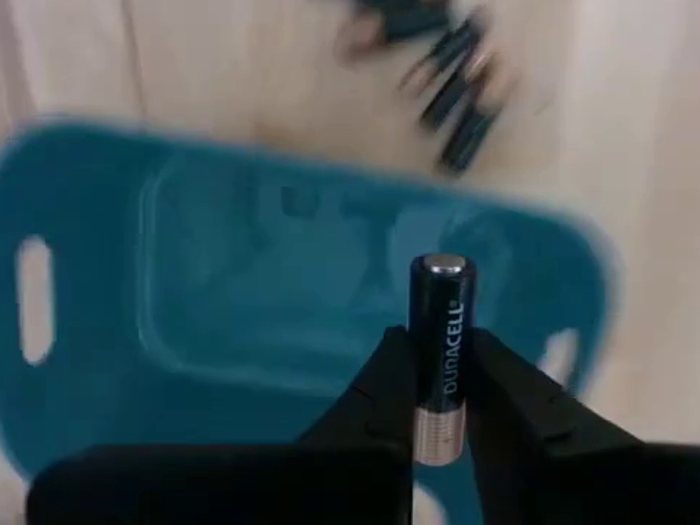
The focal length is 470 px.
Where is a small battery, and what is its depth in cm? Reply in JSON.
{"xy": [442, 298], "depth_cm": 9.0}
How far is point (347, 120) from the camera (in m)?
0.21
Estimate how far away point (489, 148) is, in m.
0.21
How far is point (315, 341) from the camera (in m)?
0.24
